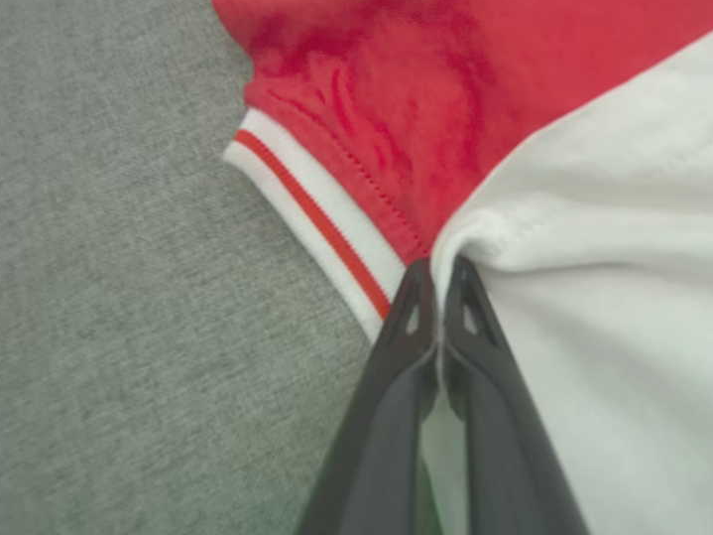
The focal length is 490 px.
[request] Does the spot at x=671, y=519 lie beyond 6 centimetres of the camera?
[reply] yep
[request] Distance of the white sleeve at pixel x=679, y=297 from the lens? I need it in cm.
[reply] 8.5
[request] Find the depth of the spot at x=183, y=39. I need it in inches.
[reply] 5.2
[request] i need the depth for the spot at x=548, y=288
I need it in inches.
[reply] 3.6
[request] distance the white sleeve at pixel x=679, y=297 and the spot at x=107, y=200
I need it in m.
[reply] 0.126
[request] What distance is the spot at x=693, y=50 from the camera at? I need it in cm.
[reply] 9.7
